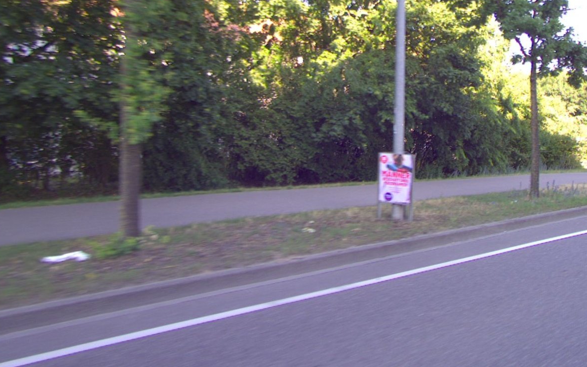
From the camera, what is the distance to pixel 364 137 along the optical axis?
16.1 m

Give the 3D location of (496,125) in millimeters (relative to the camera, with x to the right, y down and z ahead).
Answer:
(9070, -2480, 21212)

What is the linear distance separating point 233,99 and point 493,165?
14.2m

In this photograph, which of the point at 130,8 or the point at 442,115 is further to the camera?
the point at 442,115

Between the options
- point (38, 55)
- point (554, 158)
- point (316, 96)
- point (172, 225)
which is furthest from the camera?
point (554, 158)

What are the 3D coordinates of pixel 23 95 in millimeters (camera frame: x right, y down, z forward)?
(-4756, -1522, 9215)

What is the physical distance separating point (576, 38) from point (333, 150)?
10184 mm

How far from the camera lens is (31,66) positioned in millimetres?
9798

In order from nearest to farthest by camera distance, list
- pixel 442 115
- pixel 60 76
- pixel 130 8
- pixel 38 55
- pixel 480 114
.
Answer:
pixel 130 8
pixel 60 76
pixel 38 55
pixel 442 115
pixel 480 114

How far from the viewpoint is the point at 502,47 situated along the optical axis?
2208 cm

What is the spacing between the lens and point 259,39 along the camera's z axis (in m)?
20.0

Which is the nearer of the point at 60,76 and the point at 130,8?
the point at 130,8

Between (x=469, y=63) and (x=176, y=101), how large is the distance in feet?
35.3

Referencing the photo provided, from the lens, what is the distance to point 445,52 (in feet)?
55.7

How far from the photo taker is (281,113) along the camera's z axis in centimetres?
1705

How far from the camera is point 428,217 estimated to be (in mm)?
9019

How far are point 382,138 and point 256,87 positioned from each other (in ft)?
18.5

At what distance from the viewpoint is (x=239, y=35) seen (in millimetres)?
16956

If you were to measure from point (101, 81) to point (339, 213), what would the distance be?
5.60 metres

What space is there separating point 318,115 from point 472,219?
8.69 meters

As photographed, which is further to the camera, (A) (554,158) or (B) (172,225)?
(A) (554,158)

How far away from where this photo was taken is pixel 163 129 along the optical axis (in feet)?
51.9

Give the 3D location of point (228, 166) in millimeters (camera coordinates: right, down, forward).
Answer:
(-2496, -654, 19640)
